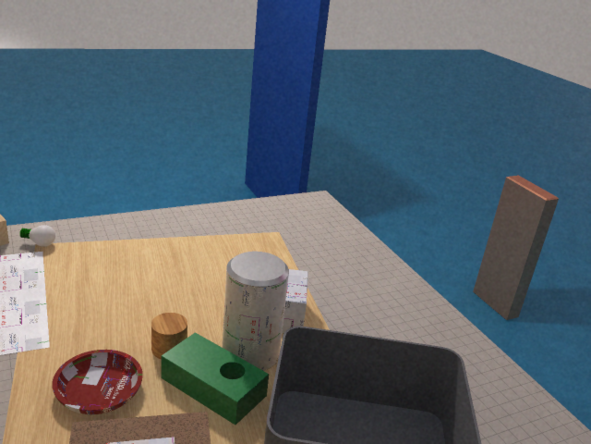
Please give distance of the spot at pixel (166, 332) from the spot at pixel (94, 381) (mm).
88
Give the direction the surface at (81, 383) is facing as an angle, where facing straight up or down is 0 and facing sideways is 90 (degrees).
0
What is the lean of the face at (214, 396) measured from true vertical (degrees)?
0
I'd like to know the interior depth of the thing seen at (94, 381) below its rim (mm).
13
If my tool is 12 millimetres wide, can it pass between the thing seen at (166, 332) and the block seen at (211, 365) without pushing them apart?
Nope.
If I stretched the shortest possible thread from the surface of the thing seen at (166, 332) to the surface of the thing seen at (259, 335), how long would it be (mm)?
40
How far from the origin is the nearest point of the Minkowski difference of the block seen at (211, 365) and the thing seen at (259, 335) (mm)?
6
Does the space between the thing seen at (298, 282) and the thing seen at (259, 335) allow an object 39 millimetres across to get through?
Nope.
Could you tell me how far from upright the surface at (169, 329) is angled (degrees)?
88
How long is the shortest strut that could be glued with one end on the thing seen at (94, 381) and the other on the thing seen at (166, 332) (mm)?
29
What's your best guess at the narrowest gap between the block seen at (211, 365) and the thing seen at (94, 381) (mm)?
19
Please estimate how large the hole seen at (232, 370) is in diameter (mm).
26
